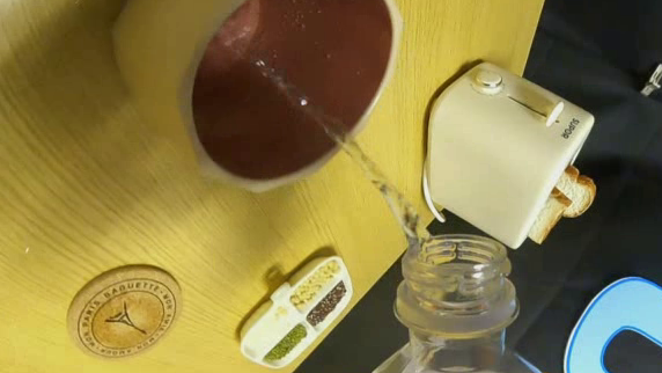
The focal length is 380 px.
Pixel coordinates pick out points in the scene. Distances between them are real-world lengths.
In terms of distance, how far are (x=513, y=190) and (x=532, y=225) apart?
7.6 centimetres

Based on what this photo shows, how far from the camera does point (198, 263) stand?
27.8 cm

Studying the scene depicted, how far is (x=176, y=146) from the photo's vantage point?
0.215 metres

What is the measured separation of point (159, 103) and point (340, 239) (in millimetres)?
291

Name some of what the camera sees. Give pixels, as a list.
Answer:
- counter (49,173)
- cup (257,68)

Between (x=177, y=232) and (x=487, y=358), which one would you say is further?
(x=177, y=232)

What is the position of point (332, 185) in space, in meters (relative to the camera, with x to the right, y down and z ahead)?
(0.001, -0.001, 0.363)

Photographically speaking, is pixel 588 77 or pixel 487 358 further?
pixel 588 77

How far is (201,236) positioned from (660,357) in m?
0.714

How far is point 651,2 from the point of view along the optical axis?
53.3 centimetres

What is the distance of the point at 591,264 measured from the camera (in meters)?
0.531

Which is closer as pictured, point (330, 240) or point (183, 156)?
point (183, 156)

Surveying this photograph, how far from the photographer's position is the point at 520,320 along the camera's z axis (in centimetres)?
51.1

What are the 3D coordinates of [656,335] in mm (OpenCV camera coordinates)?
(540, 296, 423)

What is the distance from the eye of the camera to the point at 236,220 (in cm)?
29.1

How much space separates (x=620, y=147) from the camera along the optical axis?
0.671 metres

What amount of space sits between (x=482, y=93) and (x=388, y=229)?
25.3 cm

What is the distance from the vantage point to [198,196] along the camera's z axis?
250 millimetres
